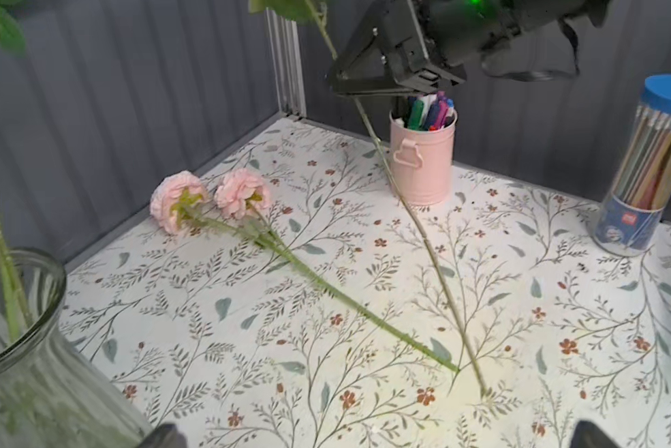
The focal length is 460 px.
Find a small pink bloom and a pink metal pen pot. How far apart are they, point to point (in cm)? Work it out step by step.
Small pink bloom: pixel (179, 183), depth ≈ 60.9 cm
Pink metal pen pot: pixel (420, 148), depth ≈ 61.4 cm
Offset across the image ≈ 32.4 cm
Depth offset = 61.4 - 60.9 = 0.5 cm
Total distance = sqrt(offset across the image^2 + depth offset^2) = sqrt(32.4^2 + 0.5^2) = 32.4 cm
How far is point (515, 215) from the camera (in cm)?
64.7
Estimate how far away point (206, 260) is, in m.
0.587
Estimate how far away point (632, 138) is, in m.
0.521
